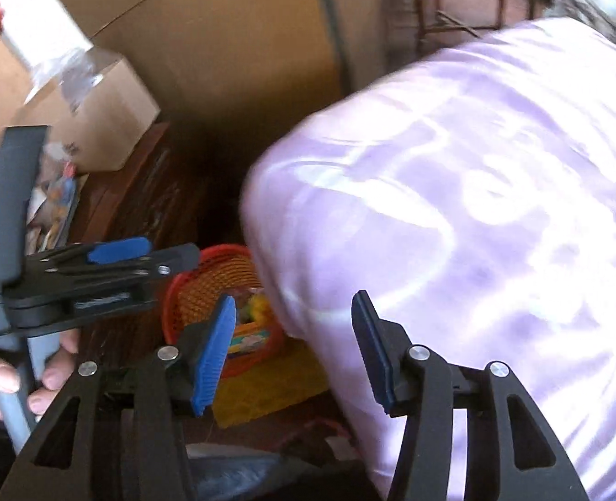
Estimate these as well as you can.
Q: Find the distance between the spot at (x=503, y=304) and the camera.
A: 14.0 cm.
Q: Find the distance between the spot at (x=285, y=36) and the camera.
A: 34.2 cm.
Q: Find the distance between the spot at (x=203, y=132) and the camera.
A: 60.2 cm.
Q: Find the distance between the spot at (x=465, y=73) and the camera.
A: 21.6 cm.
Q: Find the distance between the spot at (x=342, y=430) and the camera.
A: 55.0 cm.
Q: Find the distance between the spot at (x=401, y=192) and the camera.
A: 18.7 cm.
